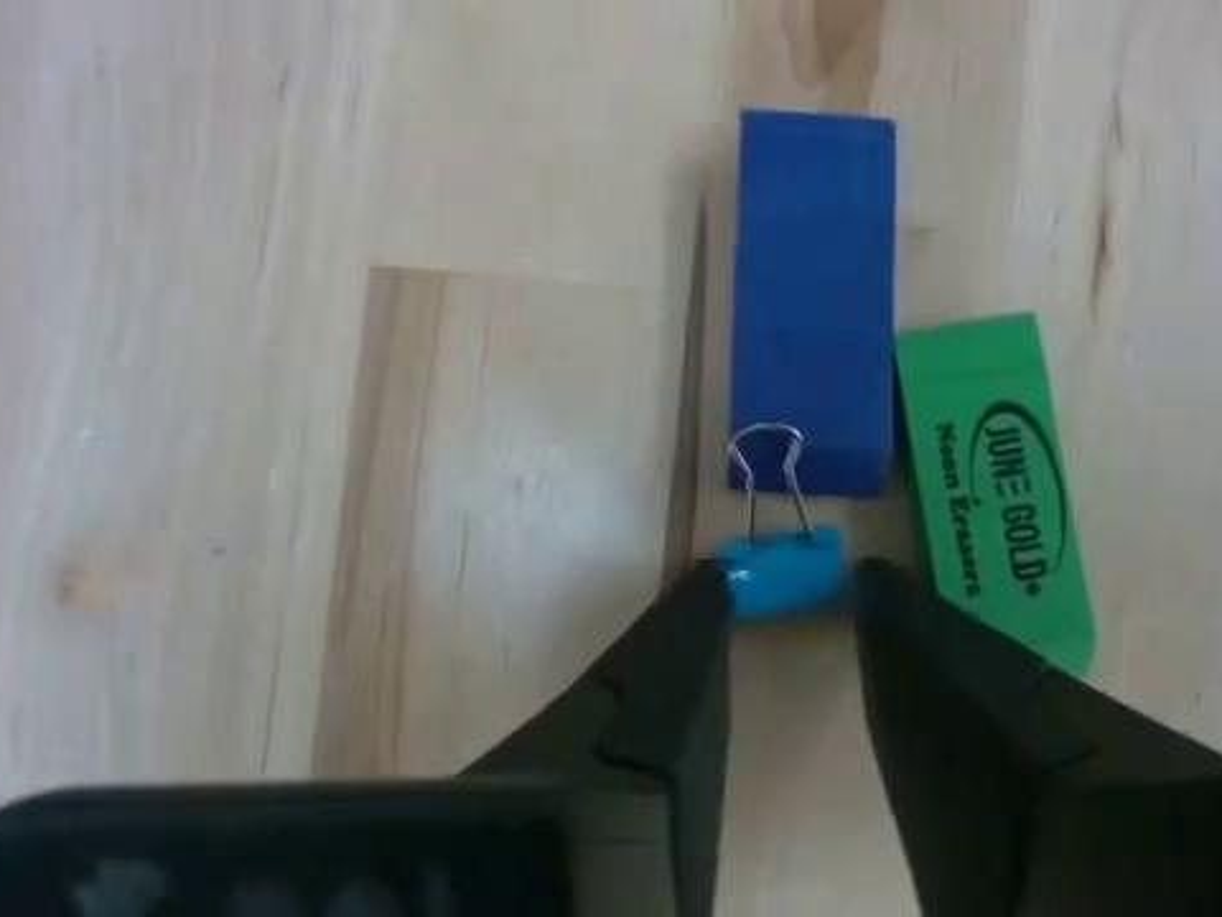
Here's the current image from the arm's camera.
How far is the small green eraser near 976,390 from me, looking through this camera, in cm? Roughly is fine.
I'd say 10 centimetres.

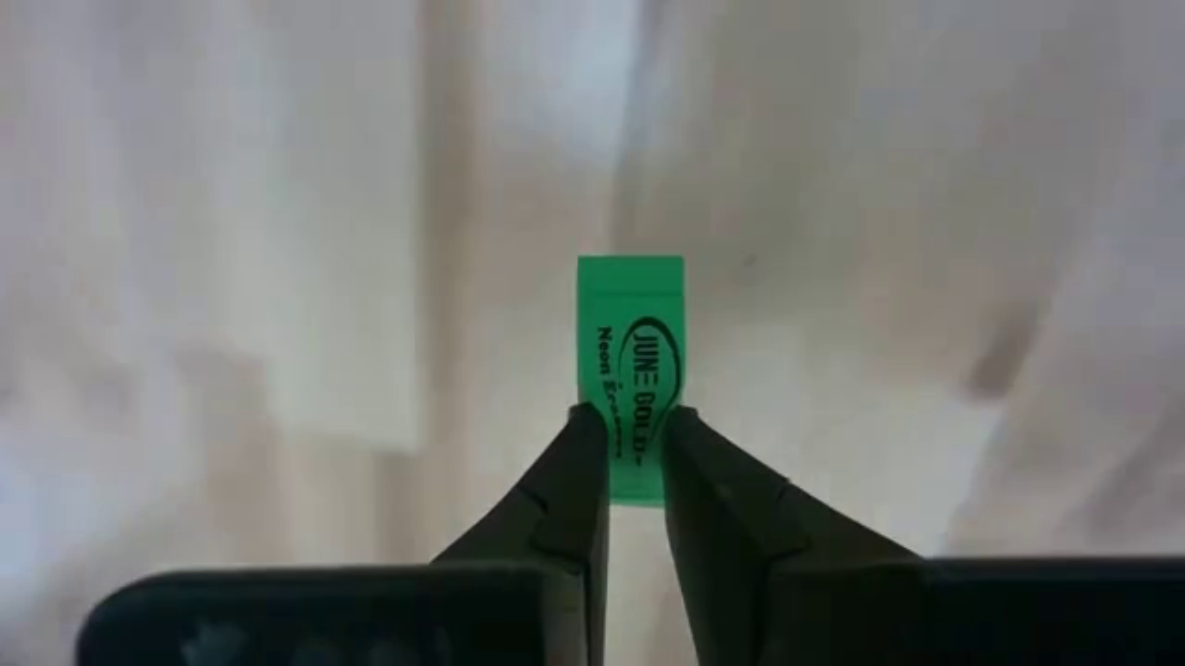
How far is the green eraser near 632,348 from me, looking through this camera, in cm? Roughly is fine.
I'd say 10 centimetres.

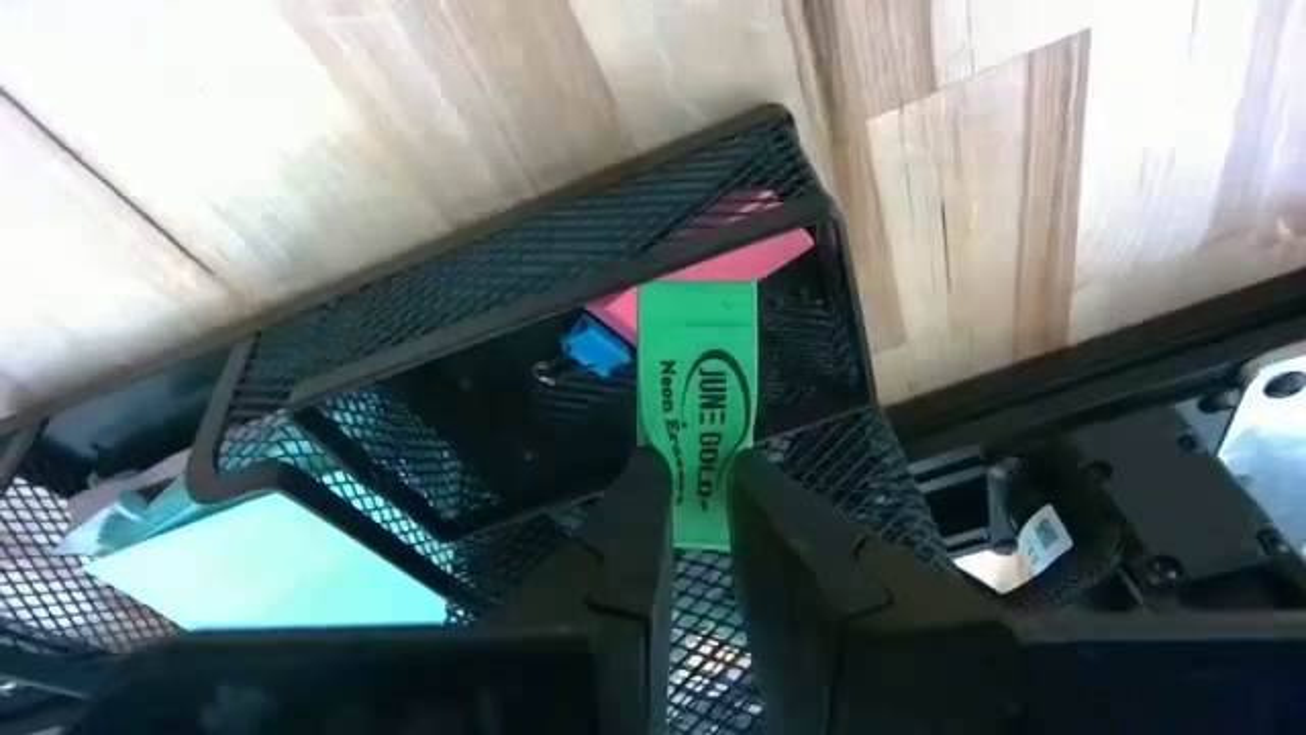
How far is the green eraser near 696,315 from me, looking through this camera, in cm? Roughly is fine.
I'd say 10 centimetres.

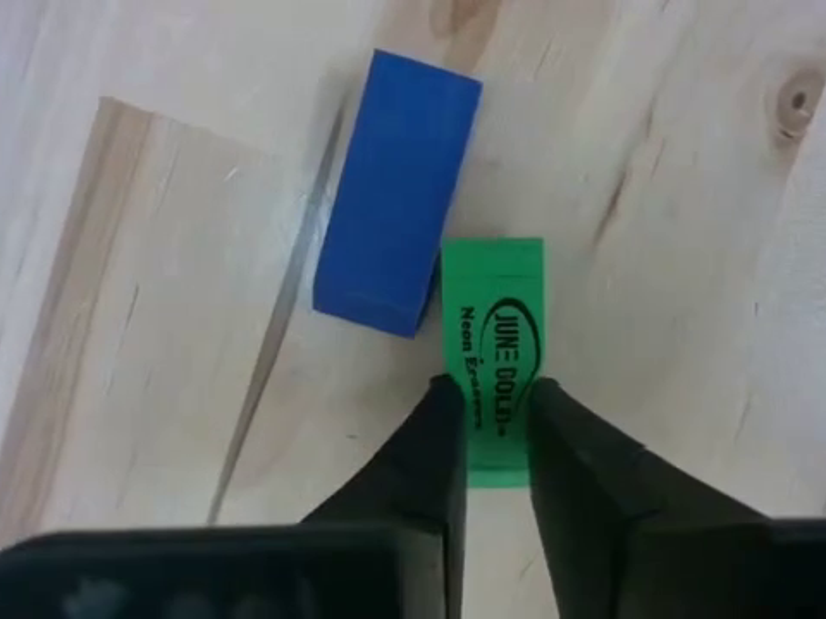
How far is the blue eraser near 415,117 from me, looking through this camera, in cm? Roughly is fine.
I'd say 9 centimetres.

